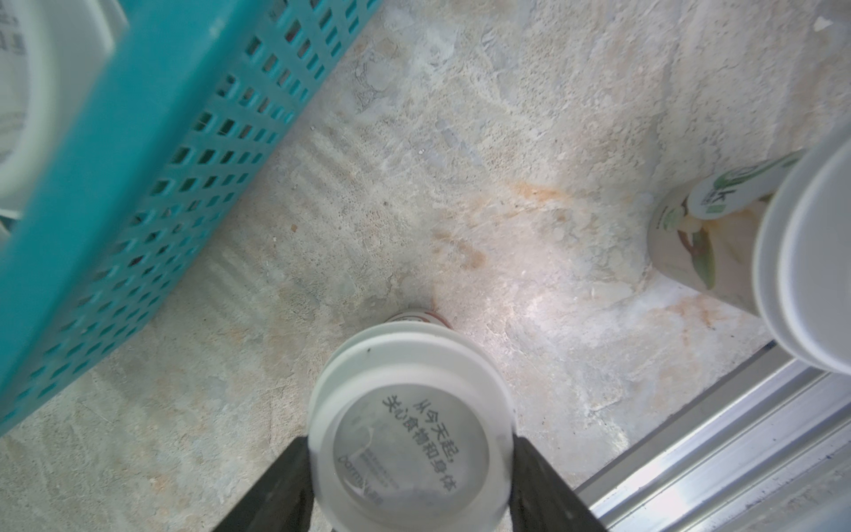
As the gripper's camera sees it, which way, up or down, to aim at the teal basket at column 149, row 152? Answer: Up
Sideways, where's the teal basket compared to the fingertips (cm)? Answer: Left 5.5 cm
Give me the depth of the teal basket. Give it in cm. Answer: 6.2 cm
